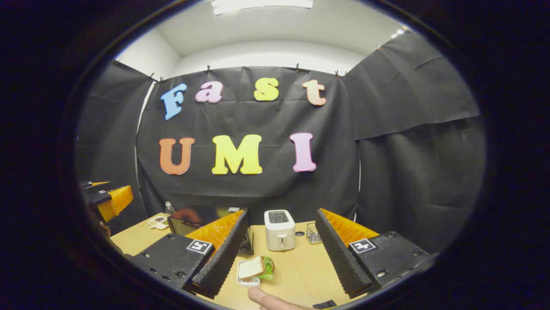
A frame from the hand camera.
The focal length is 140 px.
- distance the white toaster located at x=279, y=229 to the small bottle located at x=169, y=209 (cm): 55
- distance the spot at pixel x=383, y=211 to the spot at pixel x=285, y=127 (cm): 97
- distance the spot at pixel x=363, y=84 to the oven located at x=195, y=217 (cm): 142
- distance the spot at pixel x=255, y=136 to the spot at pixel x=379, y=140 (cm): 86
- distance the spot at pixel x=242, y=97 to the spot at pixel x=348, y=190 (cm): 118
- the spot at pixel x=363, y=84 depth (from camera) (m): 0.76
